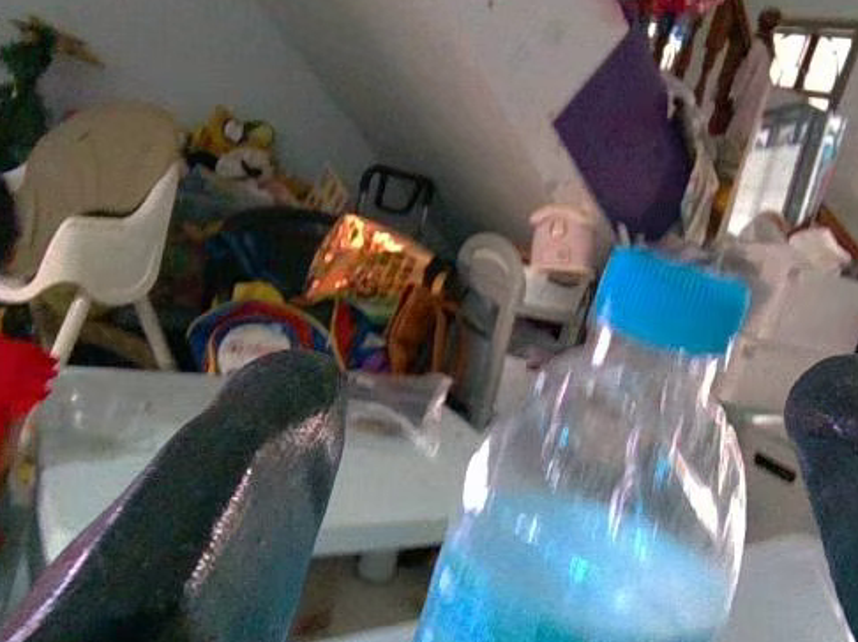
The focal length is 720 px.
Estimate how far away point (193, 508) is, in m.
0.064
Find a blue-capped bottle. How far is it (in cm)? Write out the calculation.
Position in the image: (585, 582)
Opposite edges: (463, 505), (732, 593)
Apparent size = sqrt((732 - 463)**2 + (593 - 505)**2) = 283 px
Actual size ~ 5.4 cm
Distance from the camera = focal length * actual size / apparent size = 720 * 5.4 / 283 = 13.7 cm
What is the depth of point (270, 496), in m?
0.073
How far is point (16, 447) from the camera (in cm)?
86.1
